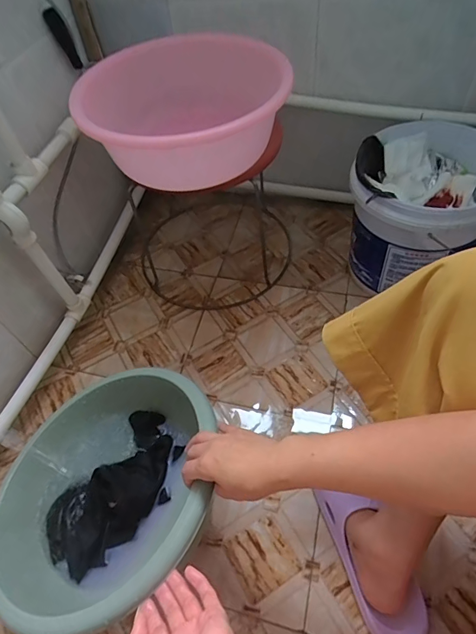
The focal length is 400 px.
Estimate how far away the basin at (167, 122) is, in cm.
64.2
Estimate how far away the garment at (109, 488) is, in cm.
59.3
